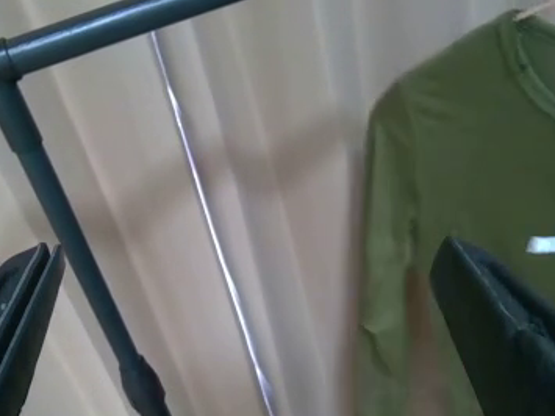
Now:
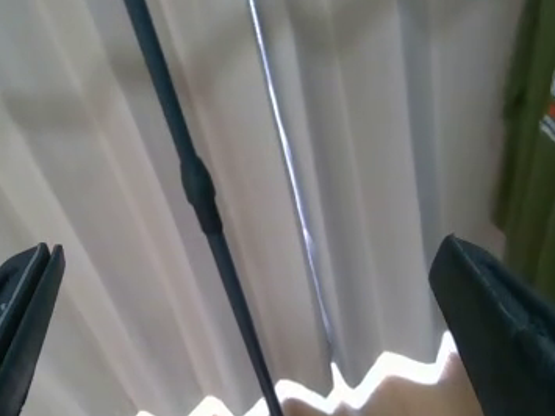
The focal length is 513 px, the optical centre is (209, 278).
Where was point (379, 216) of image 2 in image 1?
[337, 352]
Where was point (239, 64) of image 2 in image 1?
[179, 215]
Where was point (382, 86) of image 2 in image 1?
[333, 228]
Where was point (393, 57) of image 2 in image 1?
[343, 199]
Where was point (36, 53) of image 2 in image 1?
out of view
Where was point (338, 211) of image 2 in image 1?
[294, 352]
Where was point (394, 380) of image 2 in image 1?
out of view
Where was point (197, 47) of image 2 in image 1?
[130, 200]
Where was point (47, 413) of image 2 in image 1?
out of view
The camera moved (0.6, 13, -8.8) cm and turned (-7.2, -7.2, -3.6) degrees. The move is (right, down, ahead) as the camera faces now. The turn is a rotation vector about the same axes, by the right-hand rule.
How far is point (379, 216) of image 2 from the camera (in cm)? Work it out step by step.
In image 1: (337, 352)
Lens distortion: small
Corrected for the turn = (337, 352) rotated by (7.2, 7.2, 3.6) degrees = (403, 299)
Parallax in y = 299 - 216 = 83 px
Pixels from centre = 299 - 278 = 21 px
Depth = (focal length * move down - pixels from centre * move ahead) / parallax = (513 * 13 - 21 * (-8.8)) / 83 = (6669 - (-184.8)) / 83 = 6853.8 / 83 = 82.6 cm
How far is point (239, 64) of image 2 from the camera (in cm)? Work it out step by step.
In image 1: (179, 215)
Lens distortion: small
Corrected for the turn = (179, 215) rotated by (7.2, 7.2, 3.6) degrees = (250, 148)
Parallax in y = 148 - 64 = 84 px
Pixels from centre = 148 - 278 = -130 px
Depth = (focal length * move down - pixels from centre * move ahead) / parallax = (513 * 13 - (-130) * (-8.8)) / 84 = (6669 - 1144) / 84 = 5525 / 84 = 65.8 cm
